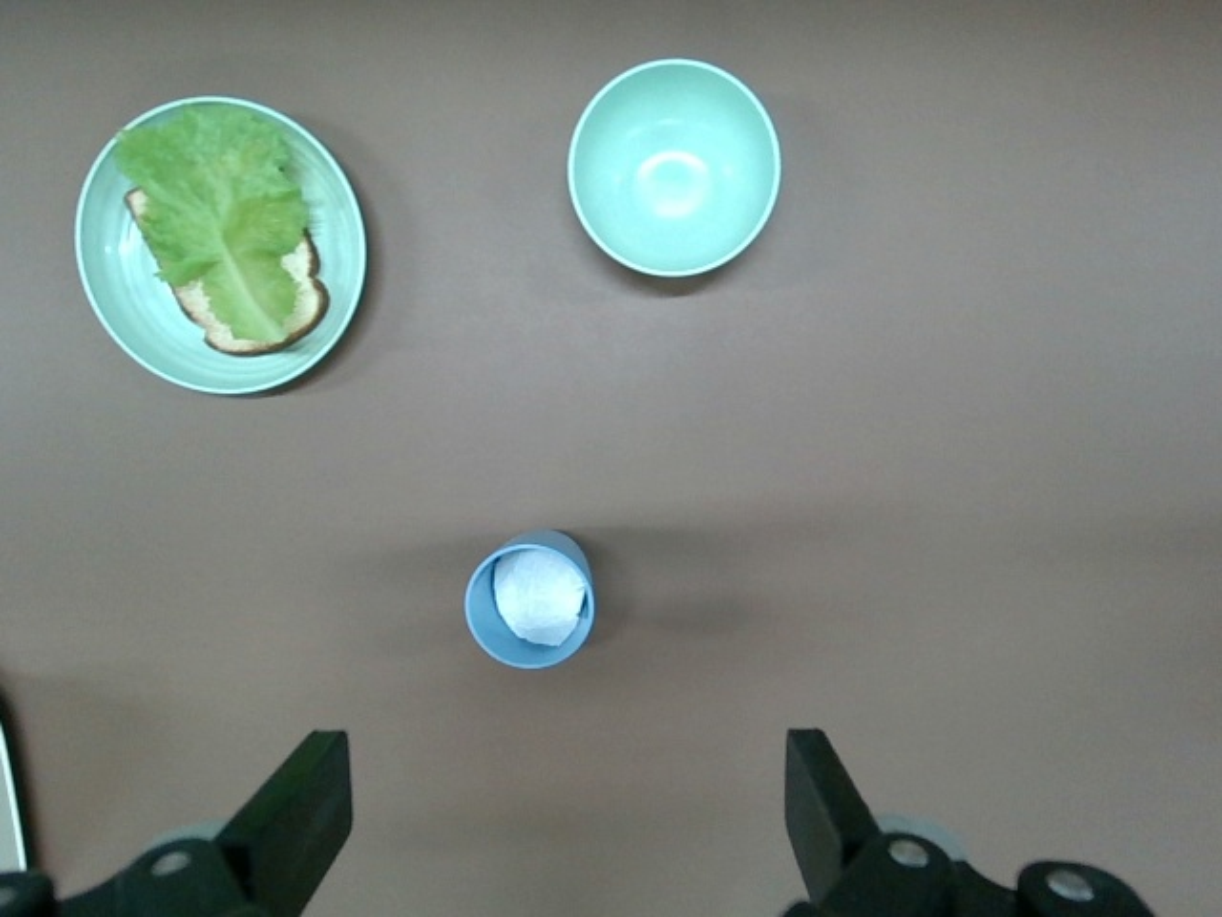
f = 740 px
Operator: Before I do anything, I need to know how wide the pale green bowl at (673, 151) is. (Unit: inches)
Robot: I'd say 5.3 in.
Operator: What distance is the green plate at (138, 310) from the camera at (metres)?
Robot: Somewhere near 0.522 m.
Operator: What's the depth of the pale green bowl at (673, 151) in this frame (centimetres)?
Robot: The camera is 50.8 cm from the pale green bowl at (673, 151).
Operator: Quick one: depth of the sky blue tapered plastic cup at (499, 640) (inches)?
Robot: I'd estimate 18.9 in.
